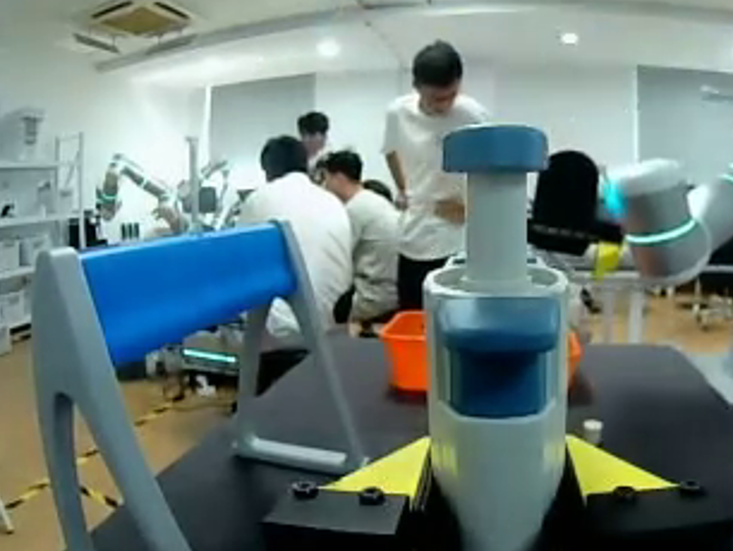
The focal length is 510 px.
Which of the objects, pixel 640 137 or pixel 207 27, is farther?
pixel 640 137

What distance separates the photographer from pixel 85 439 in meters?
2.10

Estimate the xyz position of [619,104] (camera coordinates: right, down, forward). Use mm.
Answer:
(2688, -1893, 4824)

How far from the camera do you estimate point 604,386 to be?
70.5 centimetres

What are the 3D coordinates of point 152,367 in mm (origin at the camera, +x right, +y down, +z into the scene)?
(-1404, 584, 3042)

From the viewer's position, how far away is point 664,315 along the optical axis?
384.8cm

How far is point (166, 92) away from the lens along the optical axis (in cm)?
602.2

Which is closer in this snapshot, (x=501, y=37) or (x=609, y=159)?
(x=501, y=37)

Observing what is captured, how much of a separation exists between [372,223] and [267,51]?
3173 mm

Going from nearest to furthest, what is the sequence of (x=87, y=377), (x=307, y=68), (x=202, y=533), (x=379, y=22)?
(x=87, y=377)
(x=202, y=533)
(x=379, y=22)
(x=307, y=68)

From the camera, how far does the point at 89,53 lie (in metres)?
4.51

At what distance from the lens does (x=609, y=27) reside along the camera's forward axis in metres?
3.63

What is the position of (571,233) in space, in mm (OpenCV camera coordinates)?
(213, -44, 501)

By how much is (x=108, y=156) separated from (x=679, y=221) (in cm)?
581.2

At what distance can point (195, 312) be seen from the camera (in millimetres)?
351

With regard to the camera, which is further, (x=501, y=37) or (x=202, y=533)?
(x=501, y=37)

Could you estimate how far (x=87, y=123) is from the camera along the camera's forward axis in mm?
4750

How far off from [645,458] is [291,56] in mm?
5311

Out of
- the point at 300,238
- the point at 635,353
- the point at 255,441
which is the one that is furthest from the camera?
the point at 300,238

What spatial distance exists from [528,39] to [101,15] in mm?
3878

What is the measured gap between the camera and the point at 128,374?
9.543 ft

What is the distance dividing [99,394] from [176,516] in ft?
0.89

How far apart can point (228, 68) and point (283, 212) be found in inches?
171.75
